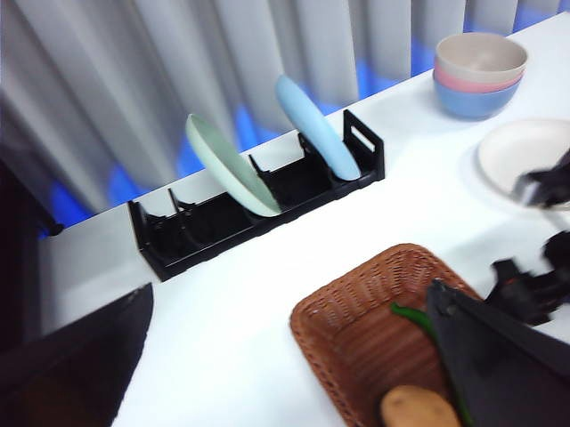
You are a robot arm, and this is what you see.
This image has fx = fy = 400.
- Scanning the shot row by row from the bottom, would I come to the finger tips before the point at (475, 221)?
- yes
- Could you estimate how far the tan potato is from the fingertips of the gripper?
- 31.6 cm
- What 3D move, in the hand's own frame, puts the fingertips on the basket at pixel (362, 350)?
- right: 8.7 cm, down: 25.9 cm and forward: 29.2 cm
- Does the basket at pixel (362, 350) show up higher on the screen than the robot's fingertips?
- no
